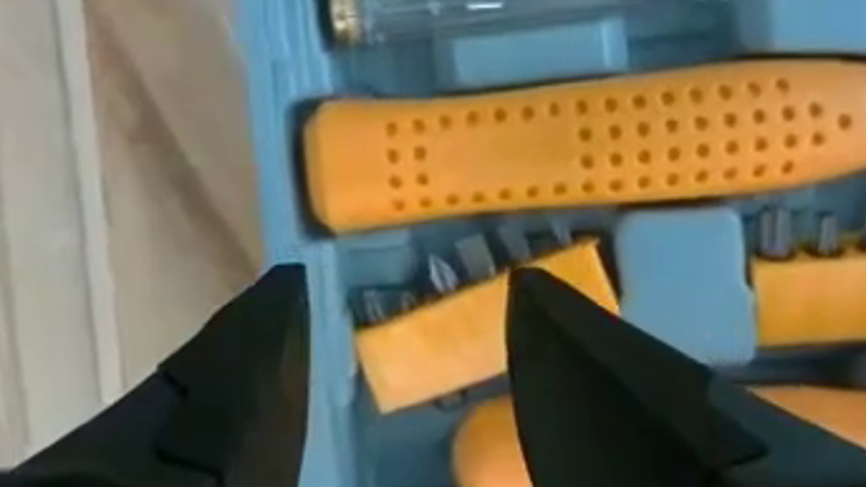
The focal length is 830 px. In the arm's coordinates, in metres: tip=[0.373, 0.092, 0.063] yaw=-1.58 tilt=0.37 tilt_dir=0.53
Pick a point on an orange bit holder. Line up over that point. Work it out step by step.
Orange bit holder: pixel (470, 339)
Where the gripper would land: (462, 263)
Offset right in the image ≈ 0.002 m
Offset up in the image ≈ -0.013 m
Image right, in the arm's axes = (cos(yaw), sin(yaw)) = (cos(-1.58), sin(-1.58)) = (-0.009, -1.000)
Image up, in the arm's axes = (-sin(yaw), cos(yaw)) = (1.000, -0.009)
Move = offset right × image right + offset up × image up = 0.002 × (-0.009, -1.000) + (-0.013) × (1.000, -0.009) = (-0.013, -0.002) m
Target = tip + move = (0.373, 0.092) + (-0.013, -0.002) = (0.360, 0.090) m
Length of the move = √((-0.013)² + (-0.002)²) = 0.013 m
Lined up to begin with (within 0.02 m)? 0.013 < 0.02, so yes
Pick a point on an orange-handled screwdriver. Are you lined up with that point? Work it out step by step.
Orange-handled screwdriver: pixel (609, 142)
Where the gripper would land: (462, 263)
Offset right in the image ≈ 0.026 m
Offset up in the image ≈ 0.022 m
Image right, in the arm's axes = (cos(yaw), sin(yaw)) = (cos(-1.58), sin(-1.58)) = (-0.009, -1.000)
Image up, in the arm's axes = (-sin(yaw), cos(yaw)) = (1.000, -0.009)
Move = offset right × image right + offset up × image up = 0.026 × (-0.009, -1.000) + 0.022 × (1.000, -0.009) = (0.022, -0.026) m
Target = tip + move = (0.373, 0.092) + (0.022, -0.026) = (0.395, 0.066) m
Length of the move = √(0.022² + (-0.026)²) = 0.034 m
Lined up (within 0.02 m)? 0.034 ≥ 0.02, so no
